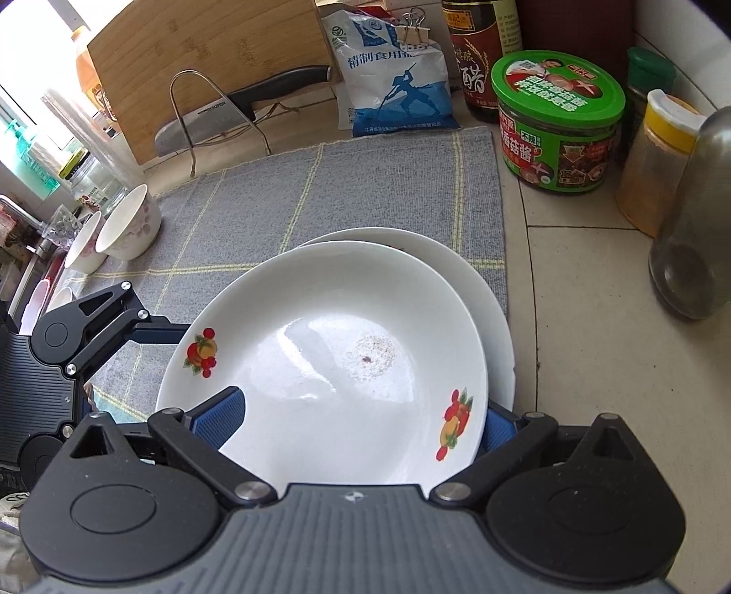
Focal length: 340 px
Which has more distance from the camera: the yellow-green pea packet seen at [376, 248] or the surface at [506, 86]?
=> Yellow-green pea packet not visible.
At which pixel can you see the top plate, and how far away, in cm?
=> [329, 361], 17.5 centimetres
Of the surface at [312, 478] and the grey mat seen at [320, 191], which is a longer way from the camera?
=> grey mat seen at [320, 191]
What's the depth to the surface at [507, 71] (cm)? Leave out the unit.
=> 18.5
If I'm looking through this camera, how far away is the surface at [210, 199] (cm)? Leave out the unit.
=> 38.0
